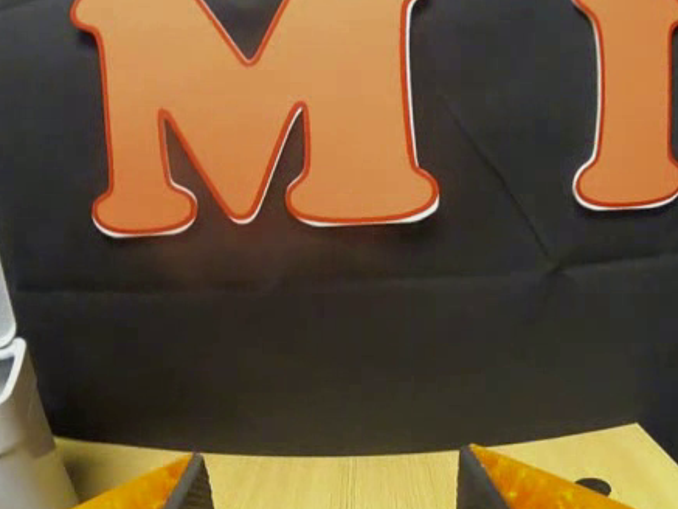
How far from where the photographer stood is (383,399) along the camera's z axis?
549mm

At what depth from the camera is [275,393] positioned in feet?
1.81

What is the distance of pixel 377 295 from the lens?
502mm

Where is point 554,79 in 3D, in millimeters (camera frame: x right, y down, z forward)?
(209, -187, 420)

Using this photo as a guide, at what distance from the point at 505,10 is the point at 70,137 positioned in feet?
1.51

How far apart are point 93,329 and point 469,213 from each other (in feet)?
1.45

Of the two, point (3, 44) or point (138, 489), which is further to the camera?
point (3, 44)

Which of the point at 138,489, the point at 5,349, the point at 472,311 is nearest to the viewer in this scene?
the point at 138,489

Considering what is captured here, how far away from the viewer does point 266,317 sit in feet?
1.69

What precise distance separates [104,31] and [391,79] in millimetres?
287

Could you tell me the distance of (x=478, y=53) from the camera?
1.365 ft

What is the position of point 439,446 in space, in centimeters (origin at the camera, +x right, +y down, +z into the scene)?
(12.8, 27.1, 57.3)

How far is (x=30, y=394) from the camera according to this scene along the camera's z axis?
36.2 cm

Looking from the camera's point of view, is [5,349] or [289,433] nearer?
[5,349]

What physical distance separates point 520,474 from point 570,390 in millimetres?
492

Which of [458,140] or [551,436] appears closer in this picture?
[458,140]

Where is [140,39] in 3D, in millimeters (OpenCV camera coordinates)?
(-188, -233, 409)

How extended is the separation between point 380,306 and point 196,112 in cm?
28.3

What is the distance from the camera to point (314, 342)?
0.53m

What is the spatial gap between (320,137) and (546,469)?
49.8cm

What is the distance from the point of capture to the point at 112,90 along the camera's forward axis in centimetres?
42.9

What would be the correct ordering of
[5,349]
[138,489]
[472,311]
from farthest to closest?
[472,311]
[5,349]
[138,489]

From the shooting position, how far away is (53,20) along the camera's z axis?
41.1 centimetres
